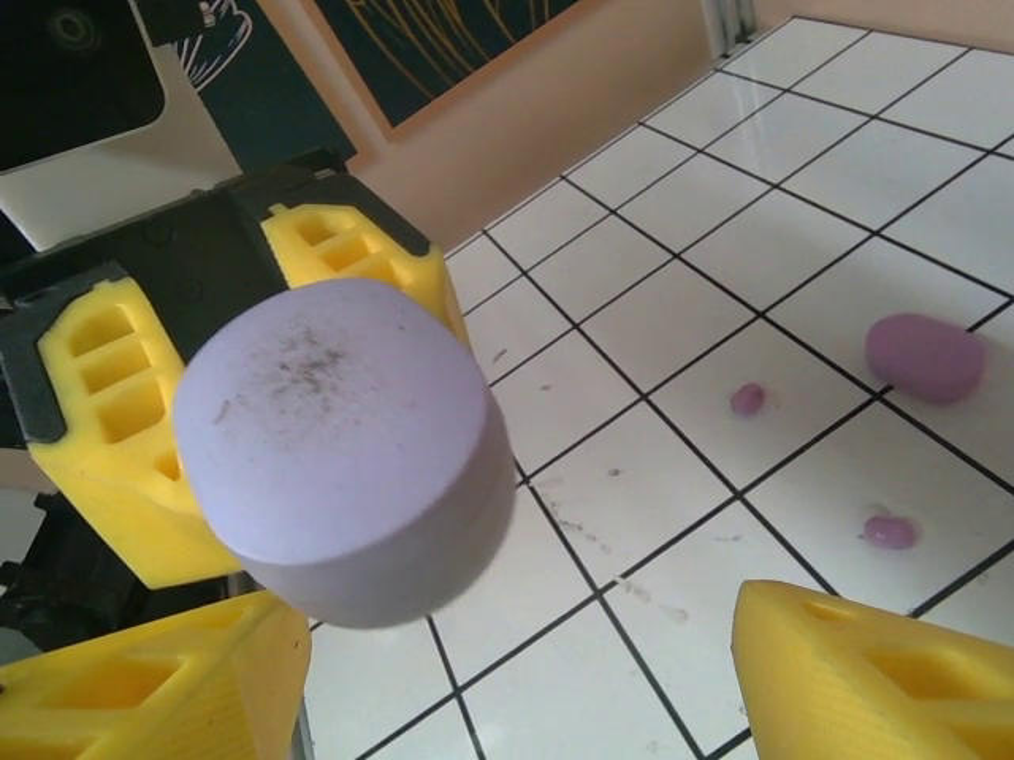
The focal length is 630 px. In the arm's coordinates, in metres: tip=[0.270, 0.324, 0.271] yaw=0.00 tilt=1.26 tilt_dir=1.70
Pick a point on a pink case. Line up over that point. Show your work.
Pink case: pixel (924, 355)
Going straight down, the gripper lands at: (520, 617)
Offset right in the picture: about 0.152 m
Offset up in the picture: about 0.209 m
Picture right, in the arm's axes = (cos(yaw), sin(yaw)) = (cos(0.00), sin(0.00)) = (1.000, 0.000)
Picture up, in the arm's axes = (-sin(yaw), cos(yaw)) = (0.000, 1.000)
Move = offset right * picture right + offset up * picture up = 0.152 * (1.000, 0.000) + 0.209 * (0.000, 1.000) = (0.152, 0.209) m
New position = tip + move = (0.270, 0.324) + (0.152, 0.209) = (0.422, 0.533) m
Length of the move = sqrt(0.152^2 + 0.209^2) = 0.258 m
Lined up to begin with (within 0.02 m)? 0.258 >= 0.02, so no
